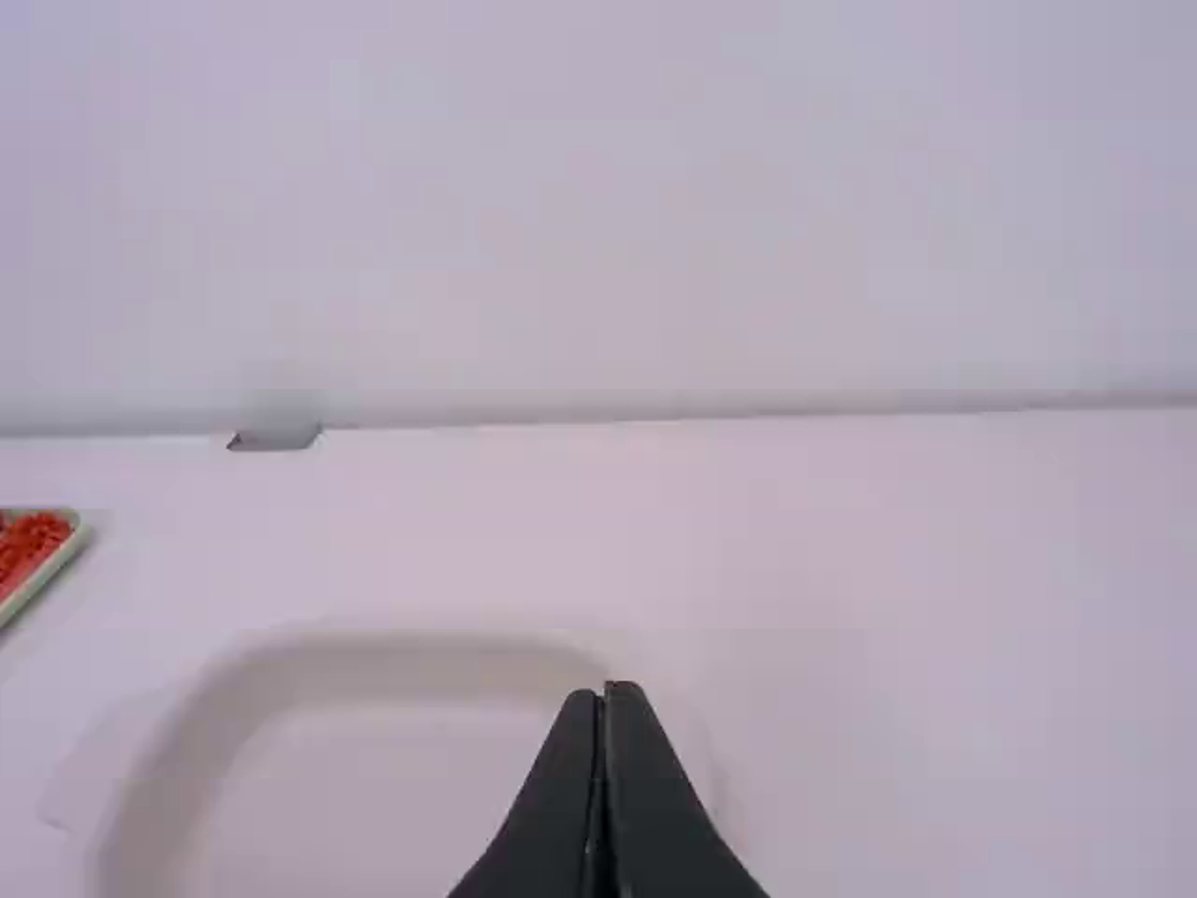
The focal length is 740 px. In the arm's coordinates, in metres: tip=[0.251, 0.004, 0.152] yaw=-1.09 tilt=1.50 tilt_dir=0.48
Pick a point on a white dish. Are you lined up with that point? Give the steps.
White dish: pixel (339, 732)
Going straight down, the gripper lands: below the image
Offset right in the image ≈ -0.122 m
Offset up in the image ≈ 0.156 m
Image right, in the arm's axes = (cos(yaw), sin(yaw)) = (cos(-1.09), sin(-1.09)) = (0.462, -0.887)
Image up, in the arm's axes = (-sin(yaw), cos(yaw)) = (0.887, 0.462)
Move = offset right × image right + offset up × image up = -0.122 × (0.462, -0.887) + 0.156 × (0.887, 0.462) = (0.082, 0.180) m
Goal = tip + move = (0.251, 0.004) + (0.082, 0.180) = (0.333, 0.184) m
Distance to move = √(0.082² + 0.180²) = 0.198 m
Lined up (within 0.02 m)? 0.198 ≥ 0.02, so no
